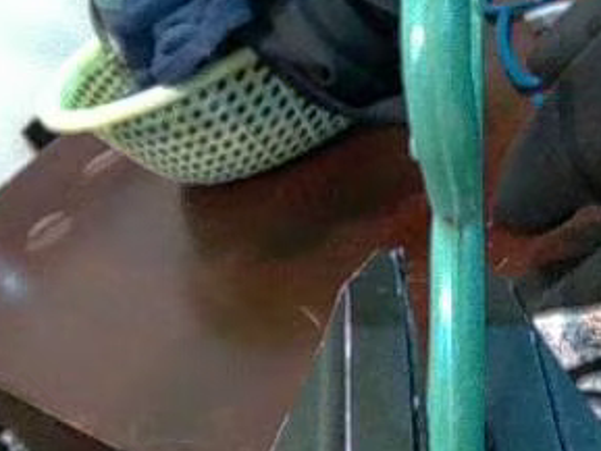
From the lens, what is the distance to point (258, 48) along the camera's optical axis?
411mm

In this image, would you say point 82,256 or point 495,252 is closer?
point 495,252

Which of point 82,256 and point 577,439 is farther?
point 82,256

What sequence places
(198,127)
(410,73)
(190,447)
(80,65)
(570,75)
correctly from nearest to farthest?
(410,73)
(570,75)
(190,447)
(198,127)
(80,65)

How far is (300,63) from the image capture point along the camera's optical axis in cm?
40.1

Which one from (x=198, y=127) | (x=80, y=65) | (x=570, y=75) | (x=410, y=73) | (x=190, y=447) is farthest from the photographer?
(x=80, y=65)

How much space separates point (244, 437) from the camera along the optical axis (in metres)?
0.306

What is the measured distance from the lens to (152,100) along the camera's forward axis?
1.439 feet

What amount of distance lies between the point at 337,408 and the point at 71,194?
0.589 metres

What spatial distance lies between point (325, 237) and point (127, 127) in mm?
141

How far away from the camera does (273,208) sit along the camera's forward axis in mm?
437

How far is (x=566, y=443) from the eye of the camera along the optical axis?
77 mm

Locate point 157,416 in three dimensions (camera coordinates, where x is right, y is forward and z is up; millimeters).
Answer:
(-57, 349, -76)

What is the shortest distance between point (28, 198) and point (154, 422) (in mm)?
389

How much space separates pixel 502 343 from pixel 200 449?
242 mm

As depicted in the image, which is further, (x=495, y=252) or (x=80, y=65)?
(x=80, y=65)

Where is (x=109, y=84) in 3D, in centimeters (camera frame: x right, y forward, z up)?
(-13.5, 60.5, 10.1)

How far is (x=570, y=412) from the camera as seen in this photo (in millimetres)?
80

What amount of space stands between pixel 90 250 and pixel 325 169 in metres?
0.175

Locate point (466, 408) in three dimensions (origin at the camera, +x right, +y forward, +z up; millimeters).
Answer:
(14, 70, -15)

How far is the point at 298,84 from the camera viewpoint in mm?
409

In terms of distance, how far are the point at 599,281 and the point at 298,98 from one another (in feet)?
0.880

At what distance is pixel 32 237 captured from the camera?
0.613m
